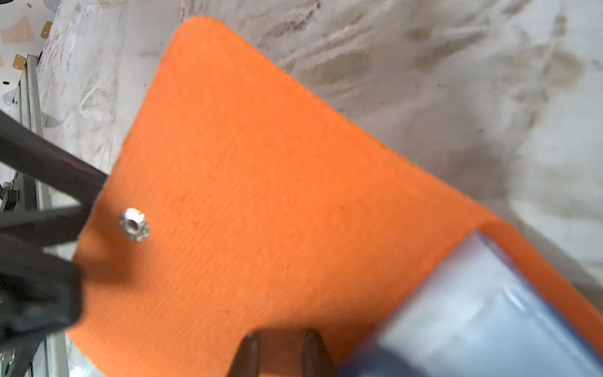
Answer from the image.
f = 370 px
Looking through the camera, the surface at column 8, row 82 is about 20.1 inches away.
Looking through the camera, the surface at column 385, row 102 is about 4.2 inches away.
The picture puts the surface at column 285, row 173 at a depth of 3.0 inches.
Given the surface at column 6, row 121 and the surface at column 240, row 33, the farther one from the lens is the surface at column 240, row 33.
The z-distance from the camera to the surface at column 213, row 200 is 3.2 inches.
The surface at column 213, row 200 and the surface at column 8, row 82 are 24.3 inches apart.
